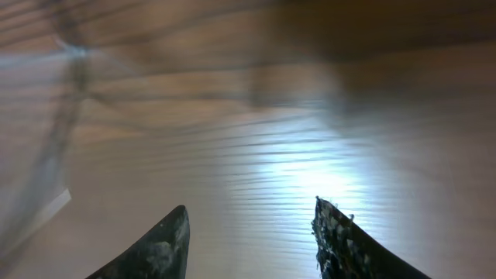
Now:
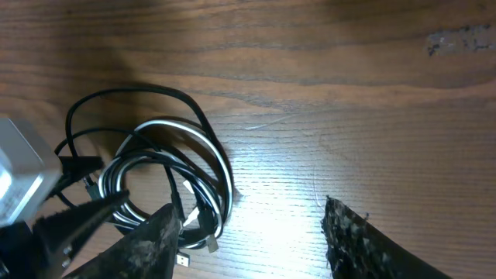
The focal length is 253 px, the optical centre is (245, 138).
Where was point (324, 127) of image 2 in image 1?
[375, 128]
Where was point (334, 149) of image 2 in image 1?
[396, 161]
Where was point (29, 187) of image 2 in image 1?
out of view
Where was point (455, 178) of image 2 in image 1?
out of view
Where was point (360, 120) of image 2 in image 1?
[445, 109]
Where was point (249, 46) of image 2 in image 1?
[225, 11]
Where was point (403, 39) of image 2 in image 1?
out of view
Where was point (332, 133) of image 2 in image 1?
[391, 137]
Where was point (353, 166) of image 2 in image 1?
[434, 185]
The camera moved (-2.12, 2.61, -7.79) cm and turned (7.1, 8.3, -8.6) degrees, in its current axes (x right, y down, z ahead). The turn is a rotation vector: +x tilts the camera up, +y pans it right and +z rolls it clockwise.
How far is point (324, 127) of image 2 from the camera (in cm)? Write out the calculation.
Match in image 1: (375, 128)
Lens distortion: small
Corrected for the turn = (375, 128) rotated by (-7.1, -8.3, 8.6) degrees = (330, 175)
Shift in y = 175 − 127 = 48 px
Pixels from centre = 175 − 138 = 37 px
Depth = (focal length × move down − pixels from centre × move ahead) / shift = (253 × 2.61 − 37 × (-7.79)) / 48 = (660.33 − (-288.23)) / 48 = 948.56 / 48 = 19.8 cm
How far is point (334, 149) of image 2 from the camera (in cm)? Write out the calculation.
Match in image 1: (396, 161)
Lens distortion: small
Corrected for the turn = (396, 161) rotated by (-7.1, -8.3, 8.6) degrees = (346, 209)
Shift in y = 209 − 149 = 60 px
Pixels from centre = 209 − 138 = 71 px
Depth = (focal length × move down − pixels from centre × move ahead) / shift = (253 × 2.61 − 71 × (-7.79)) / 60 = (660.33 − (-553.09)) / 60 = 1213.42 / 60 = 20.2 cm
